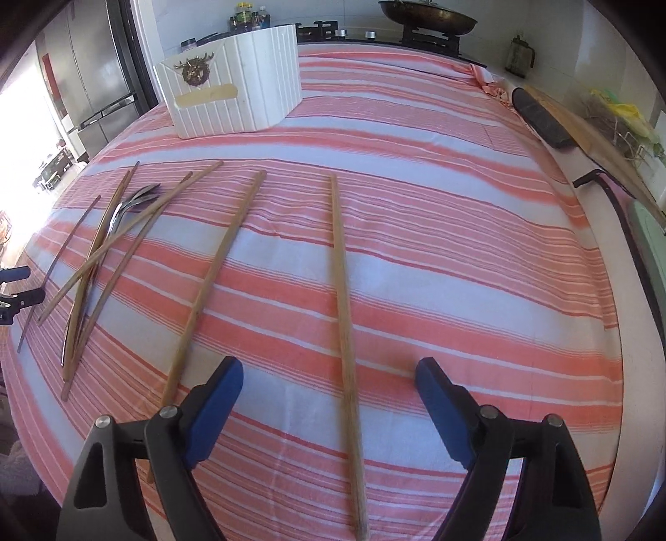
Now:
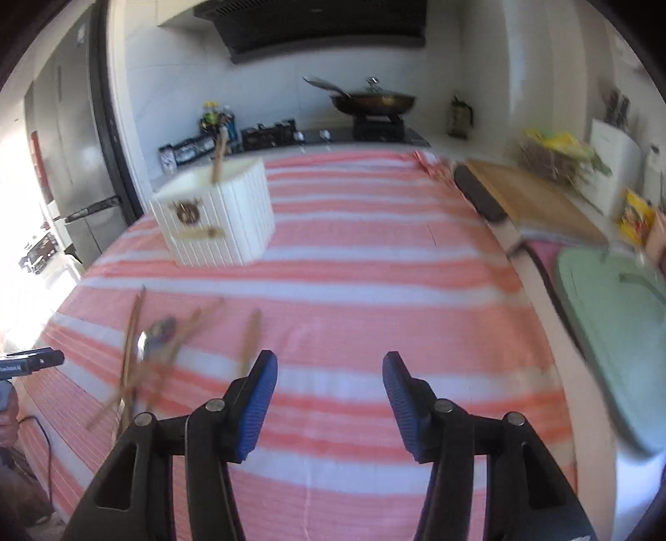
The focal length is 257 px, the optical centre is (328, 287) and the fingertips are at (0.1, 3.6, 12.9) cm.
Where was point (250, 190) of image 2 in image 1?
[274, 48]
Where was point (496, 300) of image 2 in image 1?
[561, 223]
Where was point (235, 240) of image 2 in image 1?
[249, 100]
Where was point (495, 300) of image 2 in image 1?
[560, 223]
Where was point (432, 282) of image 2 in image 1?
[489, 179]
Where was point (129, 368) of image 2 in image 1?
[95, 246]
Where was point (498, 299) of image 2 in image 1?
[564, 223]
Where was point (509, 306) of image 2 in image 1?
[574, 235]
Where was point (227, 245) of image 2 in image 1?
[239, 107]
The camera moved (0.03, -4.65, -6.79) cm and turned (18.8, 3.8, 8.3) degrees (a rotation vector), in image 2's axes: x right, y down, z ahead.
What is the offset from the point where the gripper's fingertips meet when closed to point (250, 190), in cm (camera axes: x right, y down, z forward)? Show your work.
Same point in image 1: (274, 48)
Lens distortion: too large to triangulate
Depth by eye ≈ 31.2 cm
Right of the camera ≈ -10.4 cm
Down from the camera ≈ -12.9 cm
From the fingertips = (right, down, depth) − fingertips = (-10.4, -12.9, 31.2) − (0.1, 3.6, 12.9) = (-10.5, -16.5, 18.3) cm
Would closing now pinch that exact spot? no
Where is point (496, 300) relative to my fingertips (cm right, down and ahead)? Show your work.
Same point in image 1: (561, 223)
Lens distortion: too large to triangulate
Depth by eye ≈ 25.2 cm
Right of the camera ≈ 19.5 cm
Down from the camera ≈ 1.5 cm
From the fingertips = (right, down, depth) − fingertips = (19.5, 1.5, 25.2) − (0.1, 3.6, 12.9) = (19.4, -2.1, 12.3) cm
Would closing now pinch that exact spot? no
